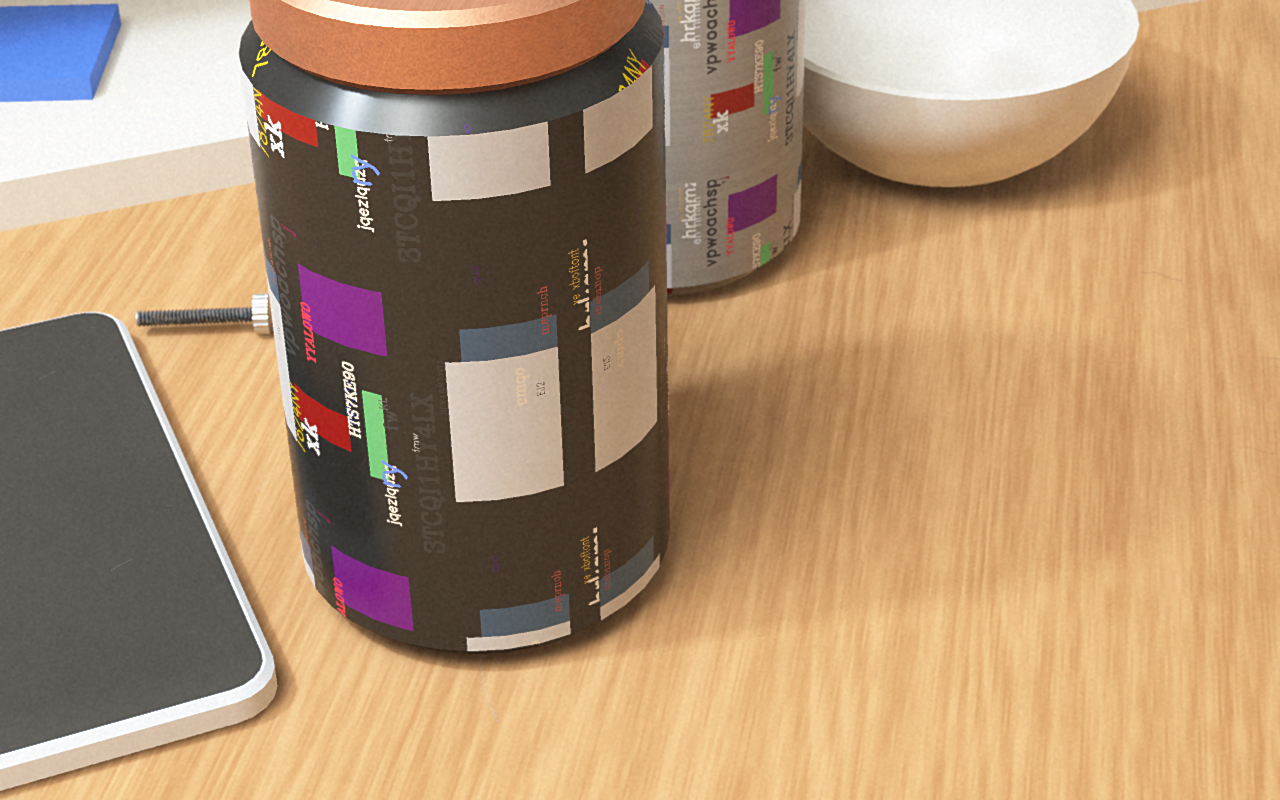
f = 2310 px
Q: the bolt near column 214, row 315 vs the spot at column 200, row 758, which is further away
A: Farther: the bolt near column 214, row 315
Q: the spot at column 526, row 604 vs the spot at column 1017, row 64, which is further away
A: Farther: the spot at column 1017, row 64
Q: the spot at column 170, row 587 vs the bowl near column 960, row 64, which is further away
A: Farther: the bowl near column 960, row 64
Q: the spot at column 29, row 469 vs the spot at column 1019, row 206, which is further away
A: Farther: the spot at column 1019, row 206
